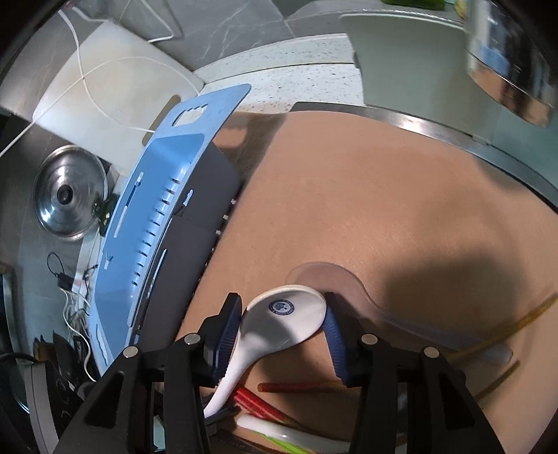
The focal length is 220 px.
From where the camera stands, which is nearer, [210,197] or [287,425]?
[287,425]

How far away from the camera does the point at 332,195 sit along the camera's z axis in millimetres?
147

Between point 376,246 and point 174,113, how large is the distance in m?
0.296

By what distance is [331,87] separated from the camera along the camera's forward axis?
0.212 meters

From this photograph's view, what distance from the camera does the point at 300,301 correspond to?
0.370ft

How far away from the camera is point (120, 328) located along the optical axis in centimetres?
21.6

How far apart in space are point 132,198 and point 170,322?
0.189 metres

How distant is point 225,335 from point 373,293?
84 millimetres

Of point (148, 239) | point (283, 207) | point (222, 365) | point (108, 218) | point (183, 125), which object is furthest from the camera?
point (108, 218)

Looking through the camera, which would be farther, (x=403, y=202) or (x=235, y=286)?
(x=235, y=286)

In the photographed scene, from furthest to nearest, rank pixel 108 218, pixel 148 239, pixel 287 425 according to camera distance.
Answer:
pixel 108 218 > pixel 148 239 > pixel 287 425

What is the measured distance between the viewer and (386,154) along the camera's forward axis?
13.3cm

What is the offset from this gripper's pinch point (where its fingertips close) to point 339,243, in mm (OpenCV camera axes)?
(37, -36, 5)

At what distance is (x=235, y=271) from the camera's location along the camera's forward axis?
0.175m

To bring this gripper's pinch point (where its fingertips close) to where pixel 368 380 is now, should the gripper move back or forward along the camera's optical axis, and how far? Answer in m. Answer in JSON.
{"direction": "back", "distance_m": 0.071}

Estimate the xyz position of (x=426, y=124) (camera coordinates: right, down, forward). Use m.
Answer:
(0.136, -0.110, 0.143)

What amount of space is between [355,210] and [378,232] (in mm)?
21

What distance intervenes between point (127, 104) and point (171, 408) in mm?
523

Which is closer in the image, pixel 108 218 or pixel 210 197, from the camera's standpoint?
pixel 210 197

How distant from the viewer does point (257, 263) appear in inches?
6.48

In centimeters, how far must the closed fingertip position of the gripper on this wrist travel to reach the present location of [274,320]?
1.4

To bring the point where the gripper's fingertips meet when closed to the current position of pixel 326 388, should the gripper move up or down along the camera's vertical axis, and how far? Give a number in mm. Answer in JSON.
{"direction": "down", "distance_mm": 53}

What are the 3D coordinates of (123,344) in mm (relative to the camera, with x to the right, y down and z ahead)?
(-195, 126, 194)

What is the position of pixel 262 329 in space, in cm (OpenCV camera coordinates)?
(-1.1, 5.2, 12.1)

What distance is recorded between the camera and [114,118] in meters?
0.297

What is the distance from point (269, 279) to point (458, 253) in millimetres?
129

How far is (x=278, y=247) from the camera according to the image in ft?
0.519
